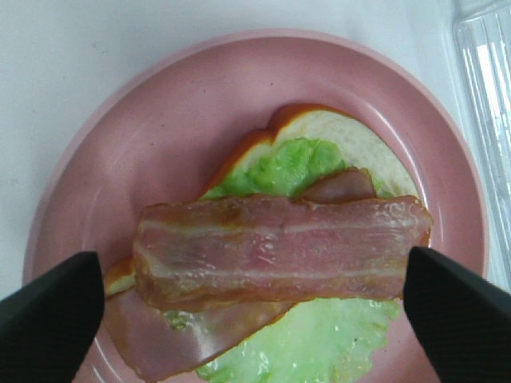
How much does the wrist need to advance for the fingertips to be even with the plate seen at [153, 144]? Something like 0.062 m.
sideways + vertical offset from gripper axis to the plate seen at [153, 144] Jog 0.042 m to the left and 0.024 m up.
